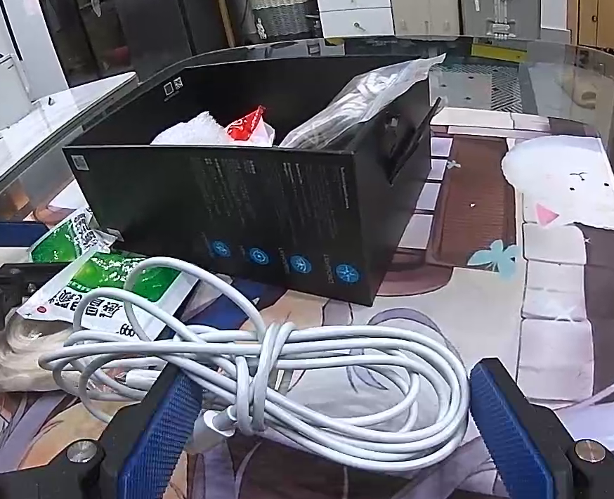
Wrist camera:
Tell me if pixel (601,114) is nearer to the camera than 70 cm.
Yep.
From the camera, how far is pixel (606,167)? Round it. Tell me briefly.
The camera is 23 cm from pixel (606,167).
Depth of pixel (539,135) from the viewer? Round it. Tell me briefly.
Close to 28 cm.
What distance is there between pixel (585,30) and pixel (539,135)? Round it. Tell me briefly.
Estimated: 219 cm.
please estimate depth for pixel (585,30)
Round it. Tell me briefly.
Looks like 170 cm.
